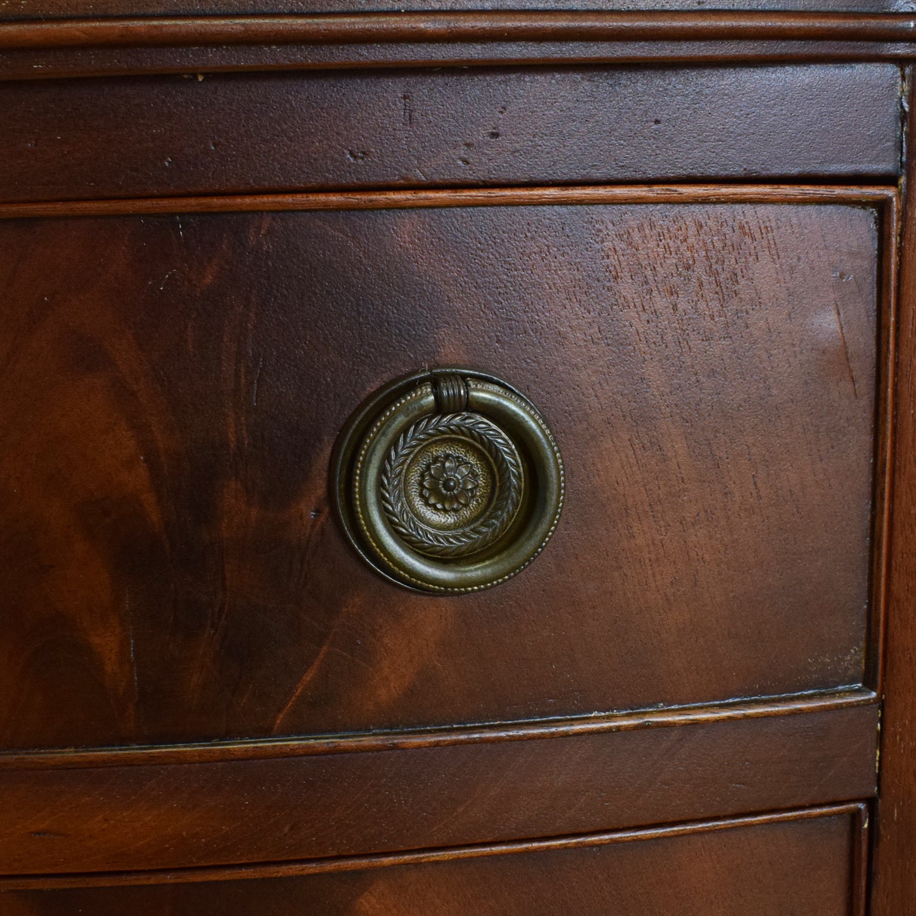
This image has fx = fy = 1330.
(1) What depth would a depth sensor at the camera report for the laurel wreath carving? (in centimetres) Roughly is fine. Digits only.
Solution: 33
(2) Does the carved rosette medallion at 448,481 fall at a range of less than 19 cm from the camera?
Solution: no
(3) In three-dimensional space, how far apart are the surface at 175,493 and the laurel wreath carving at 501,490? (in centimetres) Roughly is fine. Digits only.
Solution: 8
(4) From the camera, how far is the surface at 414,605? (in centimetres) Roughly is fine. Digits only.
Solution: 33
(5) Quick one: depth of the surface at 175,493? (in centimetres) Roughly is fine. Digits only.
Solution: 32
(6) how far away is the surface at 332,325 from the camera in this shot
(in centimetres) Roughly is fine. Digits only.
Solution: 32
(7) In this picture, how far from the camera is the surface at 137,352? (in centimetres) Roughly is fine. Digits only.
Solution: 32
